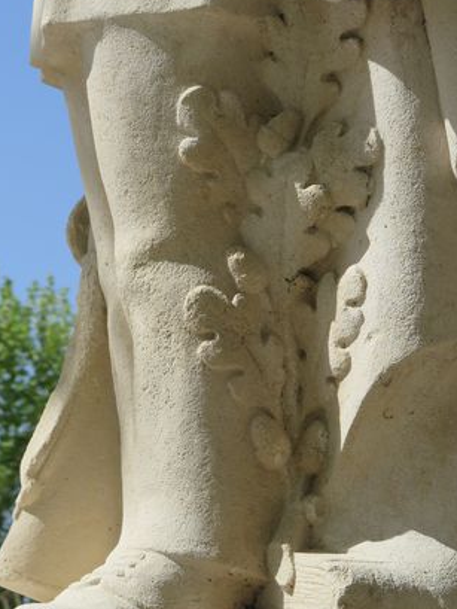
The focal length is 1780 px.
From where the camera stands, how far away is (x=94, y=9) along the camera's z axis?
3041mm

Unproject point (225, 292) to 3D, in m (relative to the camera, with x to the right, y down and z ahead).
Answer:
(0.00, -0.02, 2.99)

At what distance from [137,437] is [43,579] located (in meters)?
0.50

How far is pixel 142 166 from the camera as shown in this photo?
3.01 metres

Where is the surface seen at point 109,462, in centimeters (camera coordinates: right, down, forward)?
(-22, 30, 333)

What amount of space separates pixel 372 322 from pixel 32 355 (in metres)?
11.7

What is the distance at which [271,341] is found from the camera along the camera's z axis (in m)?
3.00

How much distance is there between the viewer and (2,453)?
1379 centimetres

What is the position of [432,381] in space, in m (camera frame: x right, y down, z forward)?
(0.33, 0.13, 2.89)

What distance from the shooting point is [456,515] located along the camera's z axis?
2.88 metres

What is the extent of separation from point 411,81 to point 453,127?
0.37 ft

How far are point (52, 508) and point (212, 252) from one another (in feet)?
2.15

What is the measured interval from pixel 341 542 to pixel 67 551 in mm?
675

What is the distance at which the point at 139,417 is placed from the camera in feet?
9.95

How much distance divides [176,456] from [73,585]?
0.27 metres

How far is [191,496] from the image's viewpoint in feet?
9.59

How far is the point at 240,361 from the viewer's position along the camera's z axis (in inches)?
117

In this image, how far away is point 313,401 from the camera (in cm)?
301
